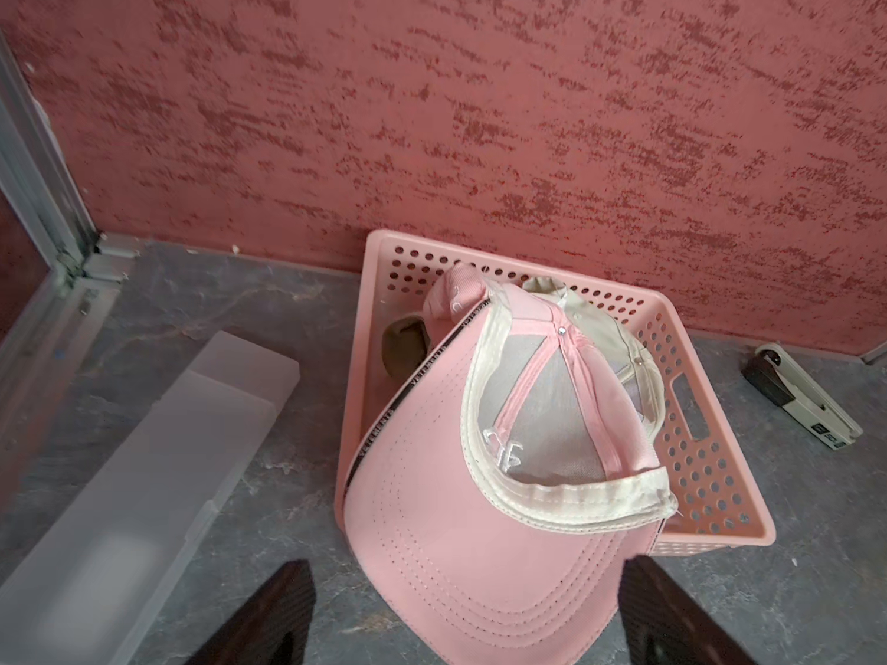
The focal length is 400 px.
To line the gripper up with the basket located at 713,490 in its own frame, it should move 226 mm right and 183 mm down.
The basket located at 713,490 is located 358 mm from the end effector's fingertips.
